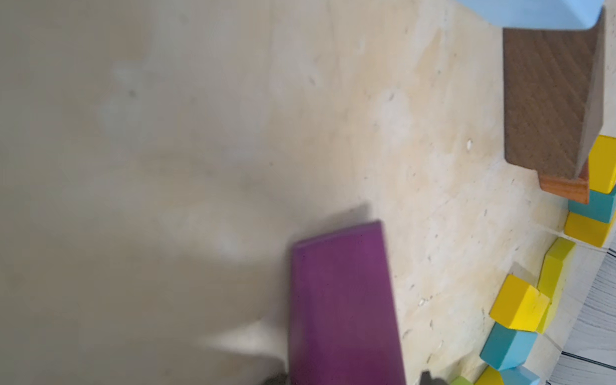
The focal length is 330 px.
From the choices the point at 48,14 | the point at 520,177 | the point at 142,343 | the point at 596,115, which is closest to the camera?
the point at 48,14

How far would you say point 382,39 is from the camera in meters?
0.077

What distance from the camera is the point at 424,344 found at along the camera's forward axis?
151 millimetres

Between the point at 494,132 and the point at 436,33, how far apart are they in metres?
0.060

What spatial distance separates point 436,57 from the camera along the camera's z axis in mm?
91

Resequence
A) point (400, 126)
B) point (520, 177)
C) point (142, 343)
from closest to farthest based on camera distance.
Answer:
1. point (142, 343)
2. point (400, 126)
3. point (520, 177)

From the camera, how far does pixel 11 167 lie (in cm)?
4.8

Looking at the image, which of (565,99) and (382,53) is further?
(565,99)

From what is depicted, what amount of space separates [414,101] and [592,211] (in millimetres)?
232

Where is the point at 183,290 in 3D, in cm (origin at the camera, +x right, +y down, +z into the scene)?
(-2.4, 1.8, 6.8)

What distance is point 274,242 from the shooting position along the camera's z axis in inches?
3.06

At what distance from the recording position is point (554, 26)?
8.7cm

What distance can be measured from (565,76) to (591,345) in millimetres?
756

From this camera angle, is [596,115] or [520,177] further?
[520,177]

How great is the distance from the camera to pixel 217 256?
7.0cm

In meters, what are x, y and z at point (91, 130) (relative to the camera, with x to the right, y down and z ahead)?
(-0.030, -0.008, 0.051)

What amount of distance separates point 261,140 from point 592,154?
0.741 ft

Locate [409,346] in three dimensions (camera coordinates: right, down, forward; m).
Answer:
(0.045, 0.063, 0.141)

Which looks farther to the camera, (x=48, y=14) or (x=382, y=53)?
(x=382, y=53)

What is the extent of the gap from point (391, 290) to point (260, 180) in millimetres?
49

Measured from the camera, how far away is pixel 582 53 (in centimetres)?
9.6

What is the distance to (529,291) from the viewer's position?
0.193 metres
